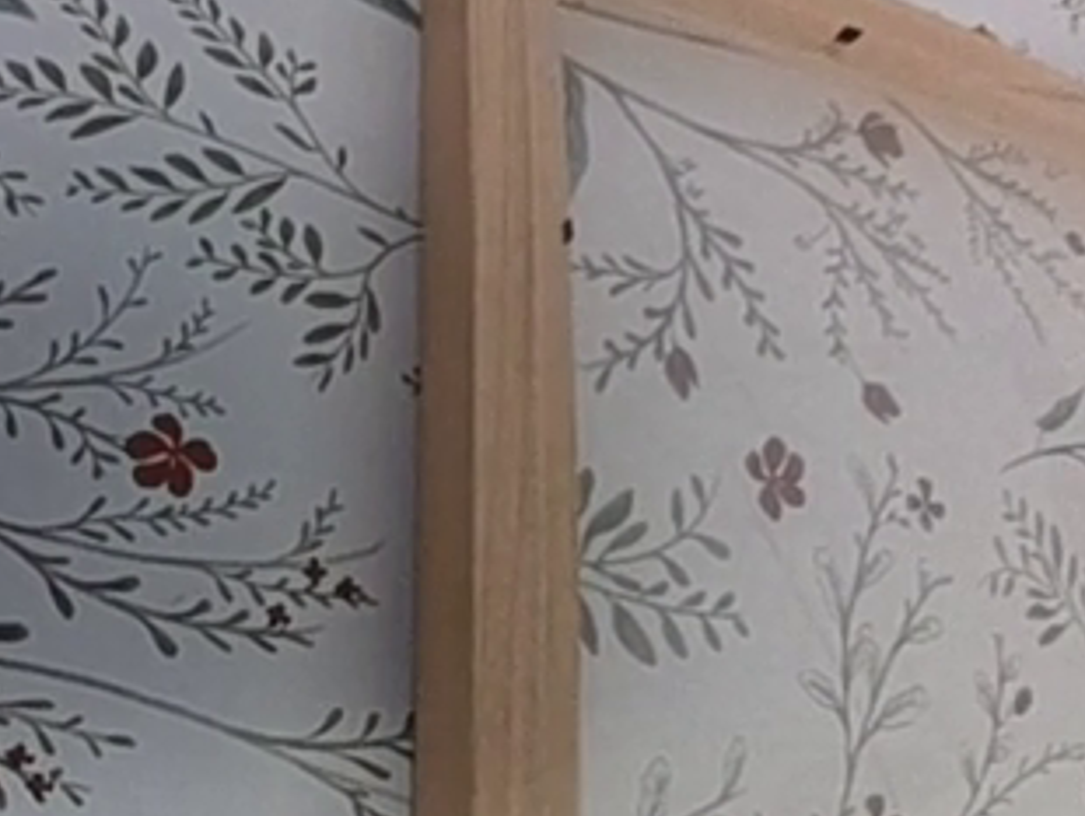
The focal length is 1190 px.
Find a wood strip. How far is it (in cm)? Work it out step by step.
Position in the image: (498, 614)
Edge pixels: (422, 591), (576, 594)
Size in the image = √((576 − 422)² + (594 − 591)²) = 154 px
Real size ≈ 2.6 cm
Distance from the camera = focal length × real size / size in the image = 1190 × 2.6 / 154 = 20.1 cm
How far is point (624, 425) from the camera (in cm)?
23.4
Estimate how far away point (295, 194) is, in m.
0.221
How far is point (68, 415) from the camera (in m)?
0.197
